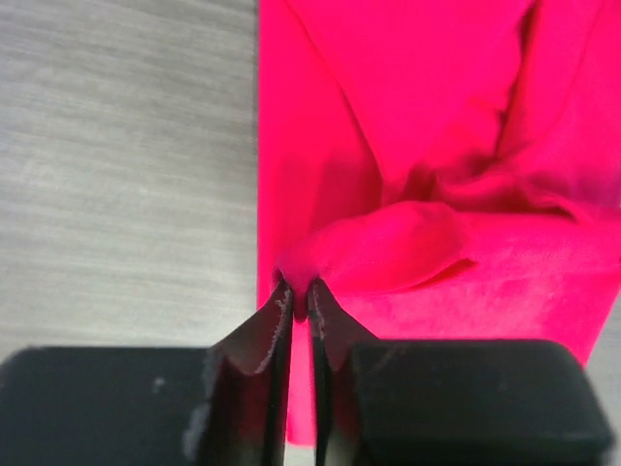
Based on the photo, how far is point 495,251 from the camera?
0.609 ft

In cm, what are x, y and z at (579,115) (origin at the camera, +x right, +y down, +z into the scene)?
(13.8, -6.2, 19.4)

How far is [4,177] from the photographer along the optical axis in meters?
0.189

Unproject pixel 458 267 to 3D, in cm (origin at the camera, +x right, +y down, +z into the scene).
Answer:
(7.2, 1.6, 18.7)

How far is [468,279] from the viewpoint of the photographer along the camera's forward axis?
0.194m

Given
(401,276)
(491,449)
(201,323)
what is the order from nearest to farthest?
(491,449), (401,276), (201,323)

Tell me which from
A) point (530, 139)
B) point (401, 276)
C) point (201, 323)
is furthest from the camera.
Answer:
point (201, 323)

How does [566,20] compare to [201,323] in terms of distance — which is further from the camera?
[201,323]

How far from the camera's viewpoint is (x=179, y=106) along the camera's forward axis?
0.187 meters

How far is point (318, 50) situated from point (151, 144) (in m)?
0.095

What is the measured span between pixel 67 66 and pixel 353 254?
15.7cm

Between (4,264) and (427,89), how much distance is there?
0.240 meters

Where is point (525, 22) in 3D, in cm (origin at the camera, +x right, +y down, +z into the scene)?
(10.4, -10.3, 18.2)

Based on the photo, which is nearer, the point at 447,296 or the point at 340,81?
the point at 340,81

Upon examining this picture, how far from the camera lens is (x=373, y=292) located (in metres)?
0.173

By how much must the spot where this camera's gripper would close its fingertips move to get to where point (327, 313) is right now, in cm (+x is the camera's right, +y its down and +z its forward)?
(0.8, 0.3, -4.7)

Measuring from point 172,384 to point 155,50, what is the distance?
0.185 metres

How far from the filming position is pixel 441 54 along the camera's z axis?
17.5 cm

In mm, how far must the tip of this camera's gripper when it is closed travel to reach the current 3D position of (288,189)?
68

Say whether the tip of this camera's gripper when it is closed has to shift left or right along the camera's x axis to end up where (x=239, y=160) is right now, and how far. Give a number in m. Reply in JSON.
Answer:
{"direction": "left", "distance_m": 0.035}

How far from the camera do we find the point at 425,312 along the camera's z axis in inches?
8.57

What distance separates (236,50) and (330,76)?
0.152 ft

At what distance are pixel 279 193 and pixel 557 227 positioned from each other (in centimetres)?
14.2

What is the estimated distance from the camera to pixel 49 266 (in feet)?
0.690

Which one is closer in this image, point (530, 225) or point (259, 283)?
point (530, 225)

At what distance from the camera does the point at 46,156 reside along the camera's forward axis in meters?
0.188

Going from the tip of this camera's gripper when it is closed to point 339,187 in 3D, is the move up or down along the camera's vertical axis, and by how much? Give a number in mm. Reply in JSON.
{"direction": "up", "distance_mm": 43}
